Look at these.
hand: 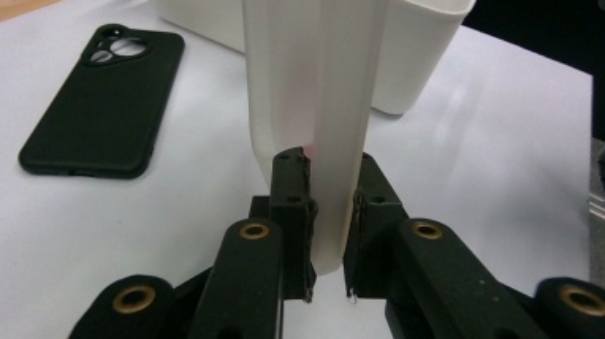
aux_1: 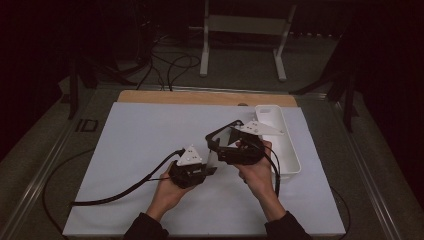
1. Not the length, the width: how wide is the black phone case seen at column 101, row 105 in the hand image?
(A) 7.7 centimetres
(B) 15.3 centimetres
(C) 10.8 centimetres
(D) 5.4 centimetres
A
